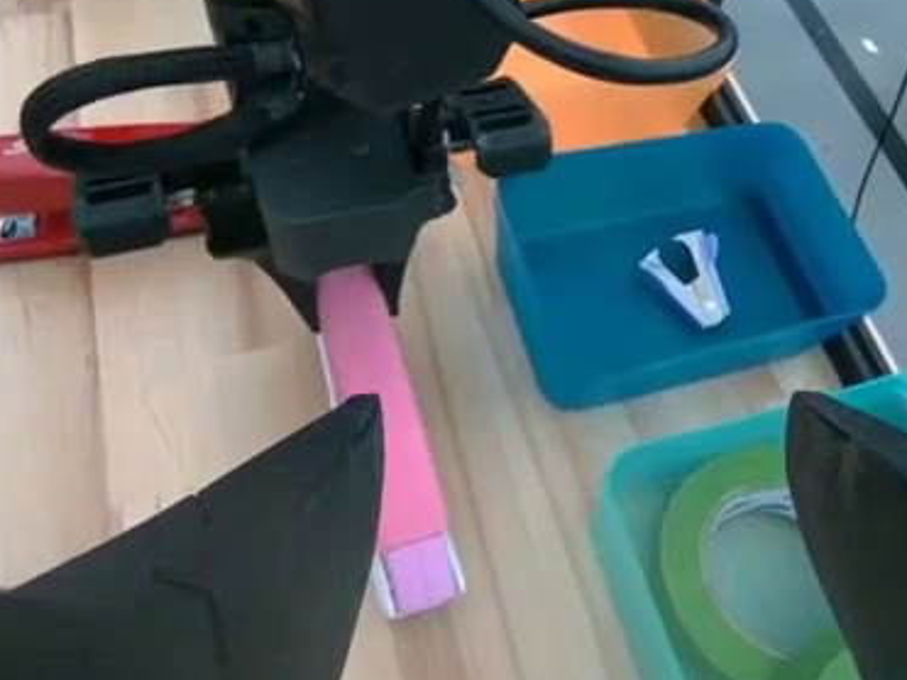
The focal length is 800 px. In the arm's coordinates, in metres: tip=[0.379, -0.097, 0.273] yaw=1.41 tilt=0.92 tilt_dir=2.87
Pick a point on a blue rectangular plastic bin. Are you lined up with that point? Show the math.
Blue rectangular plastic bin: pixel (729, 179)
Spot straight below the gripper: (449, 668)
Error right in the picture ~ 0.155 m
Error up in the picture ~ 0.269 m
Picture right, in the arm's axes = (cos(yaw), sin(yaw)) = (cos(1.41), sin(1.41)) = (0.160, 0.987)
Picture up, in the arm's axes = (-sin(yaw), cos(yaw)) = (-0.987, 0.160)
Move = error right * picture right + error up * picture up = 0.155 * (0.160, 0.987) + 0.269 * (-0.987, 0.160) = (-0.241, 0.196) m
Target = tip + move = (0.379, -0.097) + (-0.241, 0.196) = (0.138, 0.099) m
Distance to move = sqrt((-0.241)**2 + 0.196**2) = 0.311 m
Lined up (within 0.02 m)? 0.311 >= 0.02, so no
